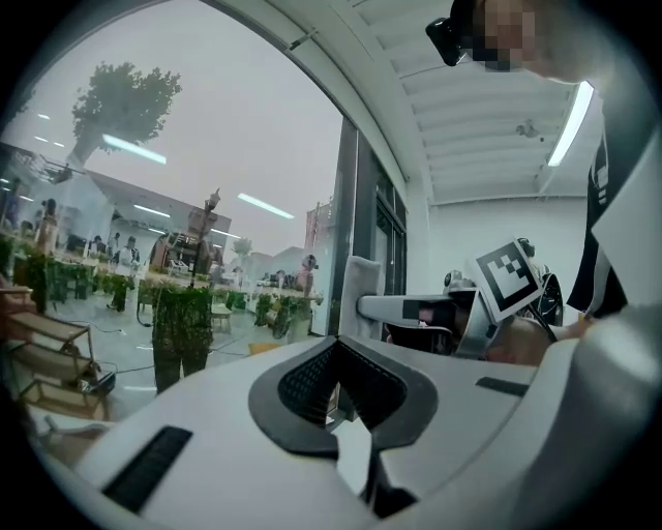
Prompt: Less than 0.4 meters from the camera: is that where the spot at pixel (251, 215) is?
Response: No

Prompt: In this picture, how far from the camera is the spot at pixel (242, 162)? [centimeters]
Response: 61.2 centimeters

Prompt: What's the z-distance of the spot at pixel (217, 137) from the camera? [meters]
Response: 0.503 meters

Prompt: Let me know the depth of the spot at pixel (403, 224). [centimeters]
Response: 157.7 centimeters

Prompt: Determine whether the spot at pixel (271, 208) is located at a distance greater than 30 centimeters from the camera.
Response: Yes

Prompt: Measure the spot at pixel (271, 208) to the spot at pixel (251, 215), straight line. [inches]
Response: 4.5 inches

